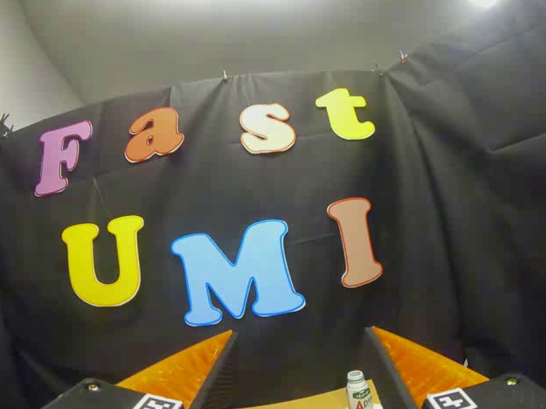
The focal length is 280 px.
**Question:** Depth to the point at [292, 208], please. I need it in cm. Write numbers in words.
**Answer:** Seventy-eight centimetres

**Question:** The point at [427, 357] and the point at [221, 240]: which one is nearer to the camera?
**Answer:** The point at [427, 357]

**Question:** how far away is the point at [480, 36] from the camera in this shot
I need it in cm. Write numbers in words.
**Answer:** Fifty-two centimetres

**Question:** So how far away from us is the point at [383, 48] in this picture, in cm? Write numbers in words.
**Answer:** Ninety-six centimetres

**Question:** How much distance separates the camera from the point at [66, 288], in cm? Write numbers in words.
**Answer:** Sixty-four centimetres

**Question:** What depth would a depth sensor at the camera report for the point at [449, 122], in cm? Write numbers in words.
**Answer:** Seventy centimetres

